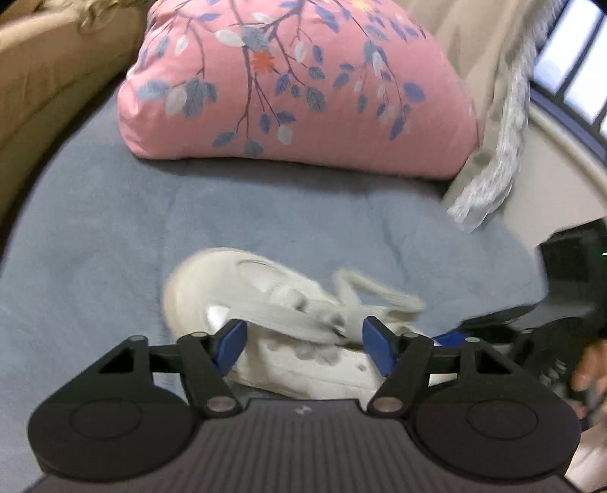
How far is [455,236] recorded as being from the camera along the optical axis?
0.476 meters

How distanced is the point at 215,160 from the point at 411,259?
309mm

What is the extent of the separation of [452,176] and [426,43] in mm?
297

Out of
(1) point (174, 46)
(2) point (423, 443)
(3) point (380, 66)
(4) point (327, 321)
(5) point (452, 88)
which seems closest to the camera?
(2) point (423, 443)

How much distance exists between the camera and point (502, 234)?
1.640ft

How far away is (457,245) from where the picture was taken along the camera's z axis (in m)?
0.456

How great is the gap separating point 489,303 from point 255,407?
440mm

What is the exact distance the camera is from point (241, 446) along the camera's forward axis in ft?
0.157

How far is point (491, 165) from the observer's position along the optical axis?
0.465m

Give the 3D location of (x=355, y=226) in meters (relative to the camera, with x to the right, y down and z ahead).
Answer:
(0.073, -0.043, 0.388)

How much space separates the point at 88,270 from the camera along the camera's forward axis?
0.626 feet

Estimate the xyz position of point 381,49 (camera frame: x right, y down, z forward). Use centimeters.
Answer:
(10.5, -28.1, 29.3)

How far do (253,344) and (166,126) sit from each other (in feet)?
0.841

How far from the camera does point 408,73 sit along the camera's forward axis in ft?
1.063

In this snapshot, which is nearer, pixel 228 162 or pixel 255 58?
pixel 255 58

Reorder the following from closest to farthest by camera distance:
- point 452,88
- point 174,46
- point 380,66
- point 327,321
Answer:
point 327,321
point 174,46
point 380,66
point 452,88

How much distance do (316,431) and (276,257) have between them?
24.5 centimetres

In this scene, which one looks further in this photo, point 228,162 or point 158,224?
point 228,162

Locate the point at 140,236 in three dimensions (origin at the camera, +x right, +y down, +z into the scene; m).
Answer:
(-0.156, -0.020, 0.237)

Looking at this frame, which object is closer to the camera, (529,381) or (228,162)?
(529,381)

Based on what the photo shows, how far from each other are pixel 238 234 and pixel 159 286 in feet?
0.342

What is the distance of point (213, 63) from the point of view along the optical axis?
0.234m

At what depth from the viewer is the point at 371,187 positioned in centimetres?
46.9
